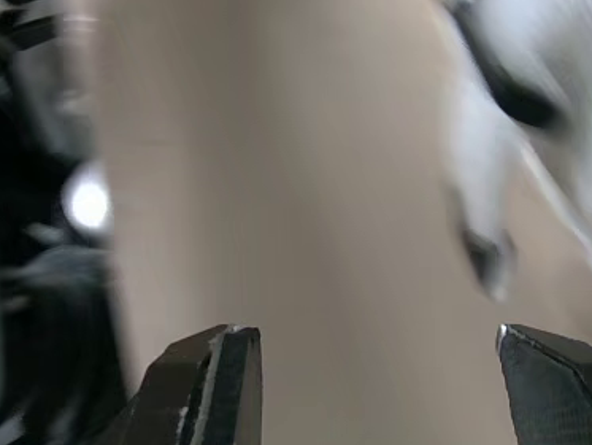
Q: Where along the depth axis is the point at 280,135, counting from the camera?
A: 19.5 cm.
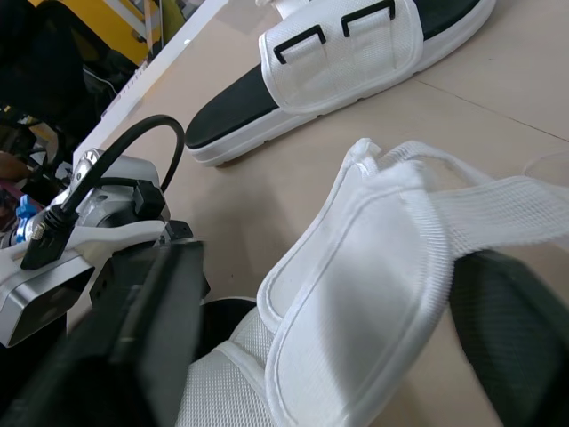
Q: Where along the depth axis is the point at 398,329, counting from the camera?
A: 8.2 cm.
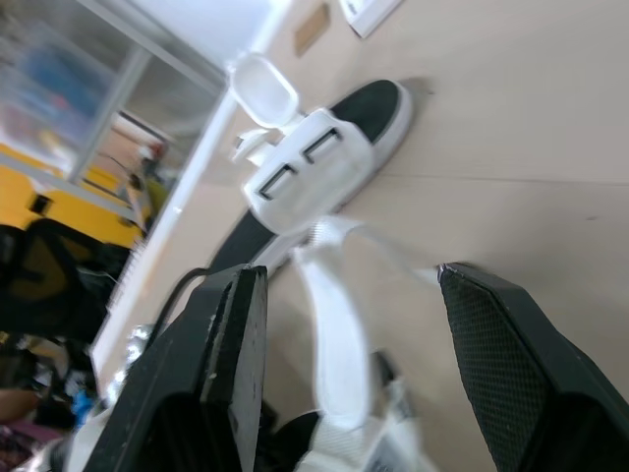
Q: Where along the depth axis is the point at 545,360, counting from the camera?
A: 6.1 cm.
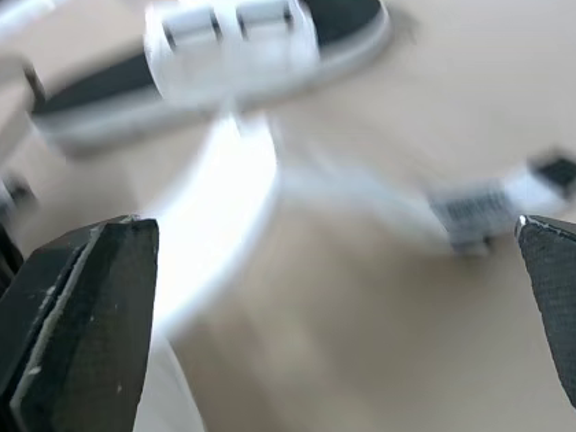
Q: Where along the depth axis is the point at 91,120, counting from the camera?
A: 35.2 cm.
